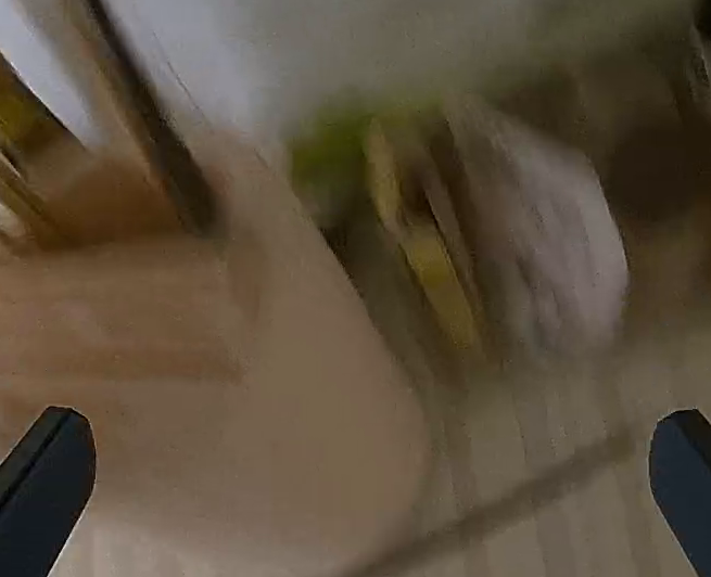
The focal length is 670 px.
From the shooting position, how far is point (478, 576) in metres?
0.317

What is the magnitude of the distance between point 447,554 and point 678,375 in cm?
15.6

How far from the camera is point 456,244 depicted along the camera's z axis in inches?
11.73

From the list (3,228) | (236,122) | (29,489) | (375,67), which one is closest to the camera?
(29,489)

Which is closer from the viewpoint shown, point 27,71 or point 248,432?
point 248,432

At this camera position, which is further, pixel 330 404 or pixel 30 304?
pixel 330 404

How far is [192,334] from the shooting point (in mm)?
191

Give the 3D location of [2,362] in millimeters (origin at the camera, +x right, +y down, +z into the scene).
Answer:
(-121, 28, 207)

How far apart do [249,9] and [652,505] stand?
0.321 meters

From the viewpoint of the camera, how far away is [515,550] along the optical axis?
0.318m

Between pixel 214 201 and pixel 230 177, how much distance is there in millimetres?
11

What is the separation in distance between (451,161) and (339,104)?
0.068 m

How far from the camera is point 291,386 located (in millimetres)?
213

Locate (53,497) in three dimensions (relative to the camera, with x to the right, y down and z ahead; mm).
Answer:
(-48, 34, 96)

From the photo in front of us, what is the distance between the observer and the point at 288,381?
8.30 inches

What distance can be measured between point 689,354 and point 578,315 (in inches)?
4.55

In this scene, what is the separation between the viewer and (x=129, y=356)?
0.194 metres

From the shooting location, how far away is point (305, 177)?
30.8cm

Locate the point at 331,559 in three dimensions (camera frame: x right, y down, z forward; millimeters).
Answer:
(-13, 136, 317)

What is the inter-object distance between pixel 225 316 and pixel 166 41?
0.635 feet

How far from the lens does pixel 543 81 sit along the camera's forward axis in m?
0.310

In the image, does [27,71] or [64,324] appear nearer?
[64,324]

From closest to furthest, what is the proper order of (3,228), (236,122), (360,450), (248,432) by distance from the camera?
(248,432) < (3,228) < (360,450) < (236,122)
